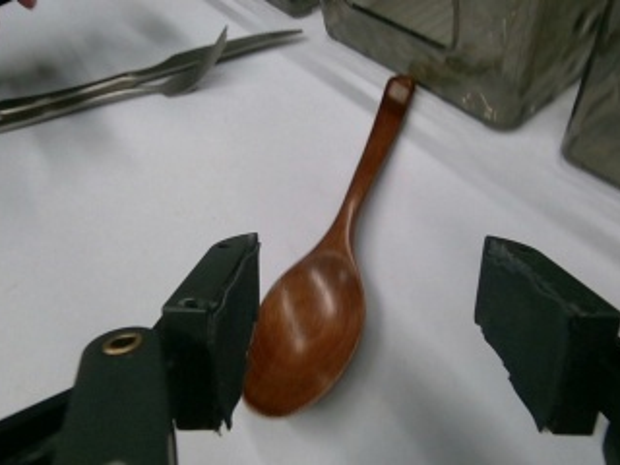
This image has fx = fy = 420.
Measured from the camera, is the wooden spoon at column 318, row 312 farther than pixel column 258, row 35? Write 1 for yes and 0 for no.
0
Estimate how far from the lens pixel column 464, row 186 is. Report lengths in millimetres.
184
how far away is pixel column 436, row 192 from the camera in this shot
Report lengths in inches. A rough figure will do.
7
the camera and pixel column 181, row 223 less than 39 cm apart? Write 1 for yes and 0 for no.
1
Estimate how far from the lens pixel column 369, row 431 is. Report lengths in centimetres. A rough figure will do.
14
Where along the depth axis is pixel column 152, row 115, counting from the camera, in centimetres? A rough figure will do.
28
